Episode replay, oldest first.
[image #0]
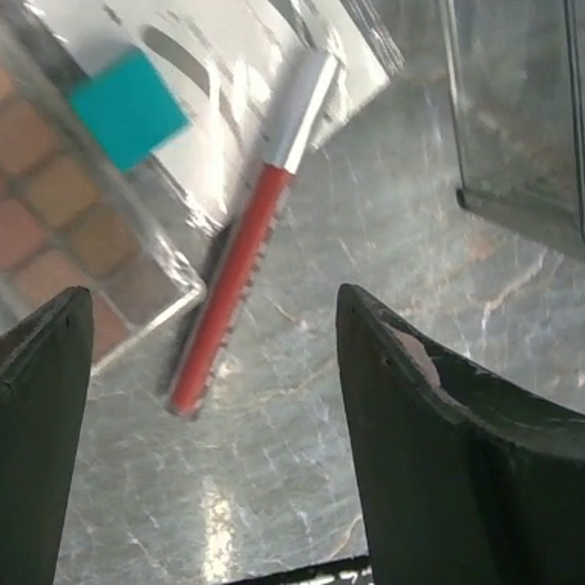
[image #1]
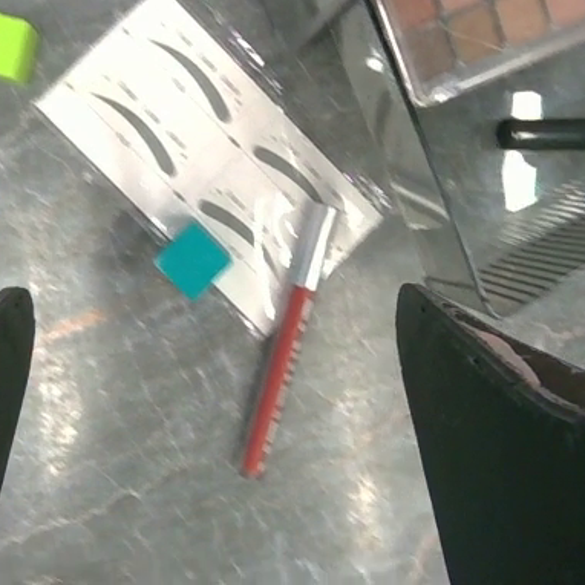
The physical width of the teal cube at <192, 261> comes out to 2.6 cm.
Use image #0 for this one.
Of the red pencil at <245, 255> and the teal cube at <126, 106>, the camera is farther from the red pencil.
